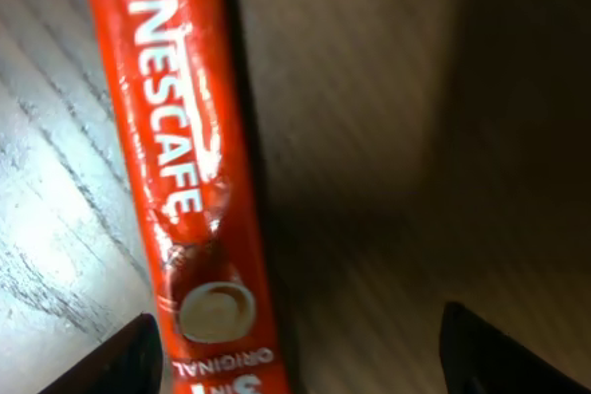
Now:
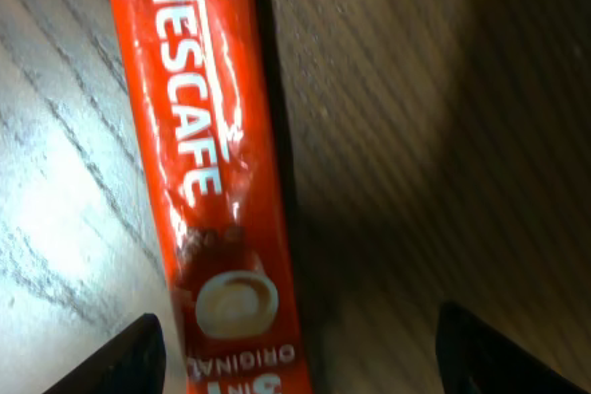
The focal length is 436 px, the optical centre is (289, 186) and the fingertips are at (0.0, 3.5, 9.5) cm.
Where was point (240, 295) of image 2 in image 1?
[220, 303]
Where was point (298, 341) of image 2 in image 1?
[275, 343]
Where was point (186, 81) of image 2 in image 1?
[168, 112]
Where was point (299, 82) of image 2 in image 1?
[271, 109]
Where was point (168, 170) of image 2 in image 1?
[152, 192]
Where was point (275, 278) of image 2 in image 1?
[252, 286]
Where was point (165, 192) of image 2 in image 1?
[150, 210]
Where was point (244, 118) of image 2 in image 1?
[221, 144]
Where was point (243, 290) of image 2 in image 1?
[223, 298]
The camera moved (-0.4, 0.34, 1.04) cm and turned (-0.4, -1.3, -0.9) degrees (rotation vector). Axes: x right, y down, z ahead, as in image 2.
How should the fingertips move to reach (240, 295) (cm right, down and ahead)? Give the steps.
In image 1: (220, 303)
Lens distortion: small
Without the rotation = (220, 303) rotated by (0.4, 1.3, 0.9) degrees = (228, 298)
Parallax in x = 228 - 240 = -12 px
Pixels from centre = 228 - 289 = -61 px
Depth = (focal length · move right - pixels from centre · move ahead) / parallax = (436 · (-0.4) - (-61) · 1.04) / (-12) = (-174.4 - (-63.44)) / (-12) = -110.96 / (-12) = 9.2 cm
Right of the camera = (x - centre x) · depth / focal length = (240 - 289) · 9.2 / 436 = -1.0 cm
Down from the camera = (y - centre y) · depth / focal length = (295 - 186) · 9.2 / 436 = 2.3 cm
Offset = (right, down, depth) - fingertips = (-1.0, 2.3, 9.2) - (0.0, 3.5, 9.5) = (-1.0, -1.2, -0.3) cm
Would the fingertips close on that exact spot? maybe
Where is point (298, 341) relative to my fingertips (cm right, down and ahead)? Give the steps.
In image 1: (275, 343)
Lens distortion: small
Without the rotation = (275, 343) rotated by (0.4, 1.3, 0.9) degrees = (282, 339)
Parallax in x = 282 - 298 = -16 px
Pixels from centre = 282 - 289 = -7 px
Depth = (focal length · move right - pixels from centre · move ahead) / parallax = (436 · (-0.4) - (-7) · 1.04) / (-16) = (-174.4 - (-7.28)) / (-16) = -167.12 / (-16) = 10.4 cm
Right of the camera = (x - centre x) · depth / focal length = (298 - 289) · 10.4 / 436 = 0.2 cm
Down from the camera = (y - centre y) · depth / focal length = (341 - 186) · 10.4 / 436 = 3.7 cm
Offset = (right, down, depth) - fingertips = (0.2, 3.7, 10.4) - (0.0, 3.5, 9.5) = (0.2, 0.2, 0.9) cm
Would the fingertips close on that exact spot? maybe
